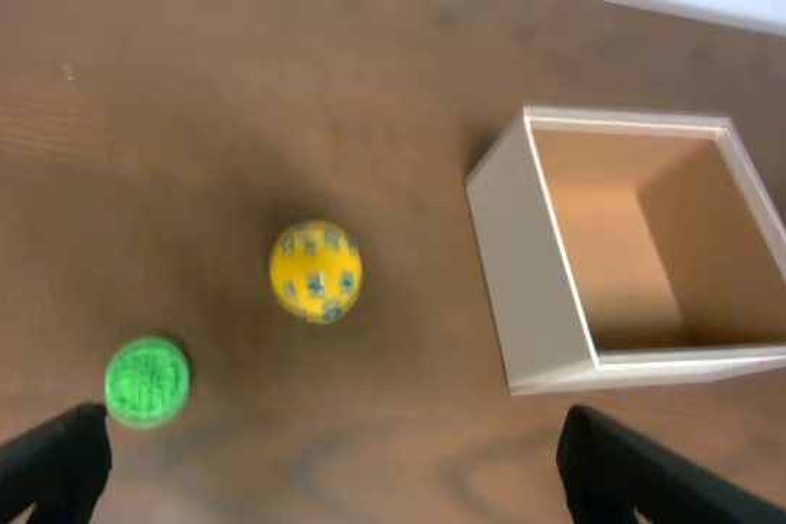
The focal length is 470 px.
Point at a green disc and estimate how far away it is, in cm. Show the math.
Location: (147, 368)
Edge pixels: (105, 382), (188, 382)
Span in pixels = 188 - 105 = 83 px
Real span ≈ 5.1 cm
Distance from the camera = focal length * real span / span in pixels = 470 * 5.1 / 83 = 28.9 cm
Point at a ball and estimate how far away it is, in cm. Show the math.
Location: (316, 267)
Edge pixels: (315, 221), (315, 322)
Span in pixels = 322 - 221 = 101 px
Real span ≈ 6.9 cm
Distance from the camera = focal length * real span / span in pixels = 470 * 6.9 / 101 = 32.1 cm
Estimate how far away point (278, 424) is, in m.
0.327
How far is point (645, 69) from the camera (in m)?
0.543
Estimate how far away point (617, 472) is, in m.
0.073
